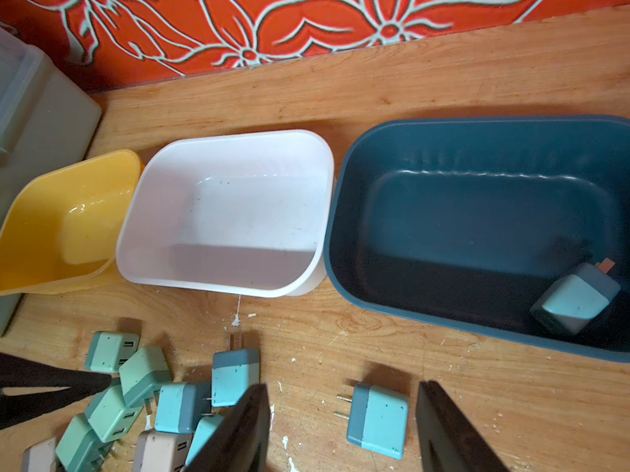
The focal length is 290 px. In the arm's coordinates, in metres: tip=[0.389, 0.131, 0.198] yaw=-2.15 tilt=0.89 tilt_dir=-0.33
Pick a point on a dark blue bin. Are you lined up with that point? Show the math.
Dark blue bin: pixel (471, 206)
Spot straight below the gripper: (401, 376)
Gap right in the image ~ 0.079 m
Gap up in the image ~ 0.144 m
Image right, in the arm's axes = (cos(yaw), sin(yaw)) = (cos(-2.15), sin(-2.15)) = (-0.547, -0.837)
Image up, in the arm's axes = (-sin(yaw), cos(yaw)) = (0.837, -0.547)
Move = gap right * image right + gap up * image up = 0.079 * (-0.547, -0.837) + 0.144 * (0.837, -0.547) = (0.077, -0.145) m
Goal = tip + move = (0.389, 0.131) + (0.077, -0.145) = (0.466, -0.014) m
Distance to move = sqrt(0.077**2 + (-0.145)**2) = 0.164 m
Lined up (within 0.02 m)? 0.164 >= 0.02, so no
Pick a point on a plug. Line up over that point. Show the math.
Plug: pixel (377, 419)
Spot straight below the gripper: (401, 376)
Gap right in the image ~ -0.018 m
Gap up in the image ~ -0.029 m
Image right, in the arm's axes = (cos(yaw), sin(yaw)) = (cos(-2.15), sin(-2.15)) = (-0.547, -0.837)
Image up, in the arm's axes = (-sin(yaw), cos(yaw)) = (0.837, -0.547)
Move = gap right * image right + gap up * image up = -0.018 * (-0.547, -0.837) + (-0.029) * (0.837, -0.547) = (-0.014, 0.031) m
Goal = tip + move = (0.389, 0.131) + (-0.014, 0.031) = (0.375, 0.162) m
Distance to move = sqrt((-0.014)**2 + 0.031**2) = 0.034 m
Lined up to begin with (within 0.02 m)? 0.034 >= 0.02, so no
